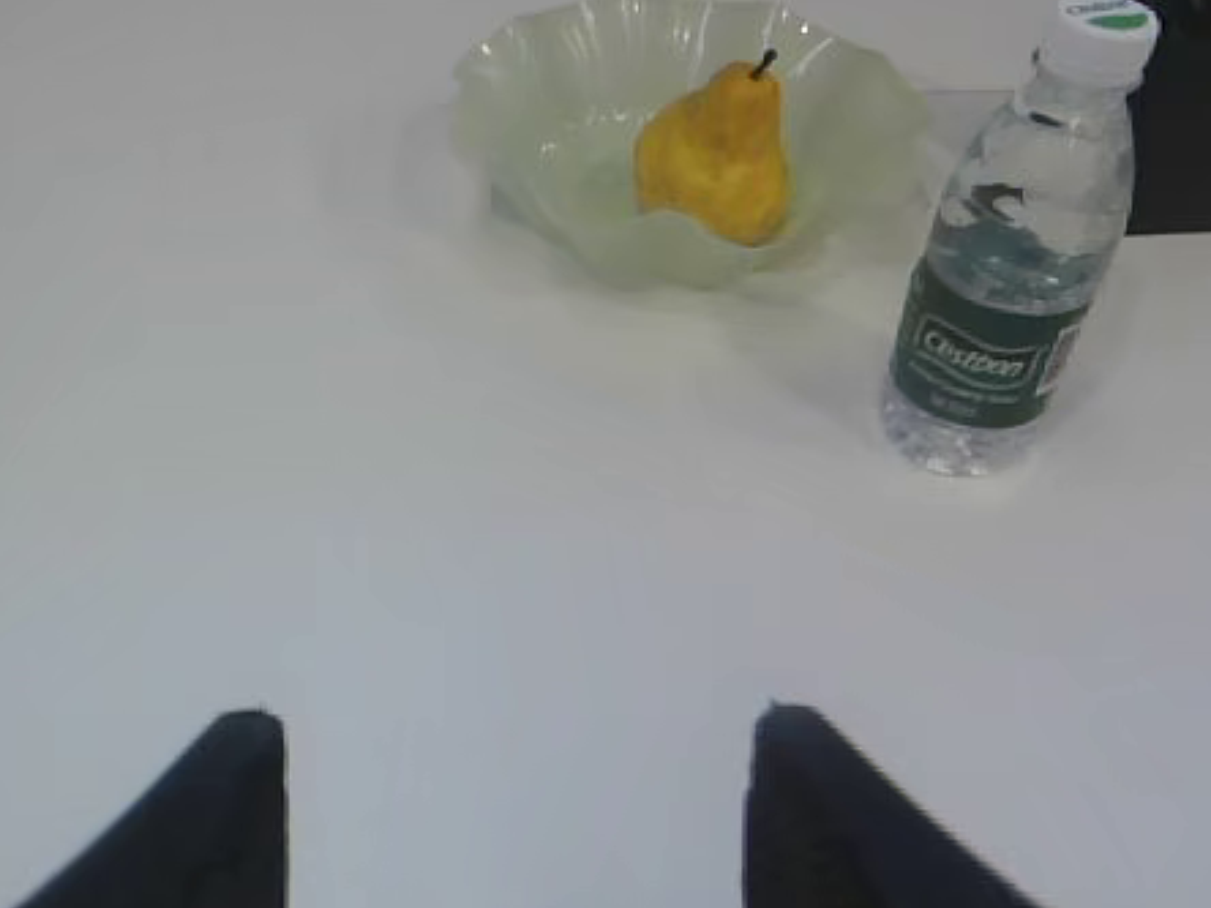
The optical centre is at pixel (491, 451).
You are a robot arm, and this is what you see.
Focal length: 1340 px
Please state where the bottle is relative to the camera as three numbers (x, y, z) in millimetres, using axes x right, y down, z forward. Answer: 178, -84, 439
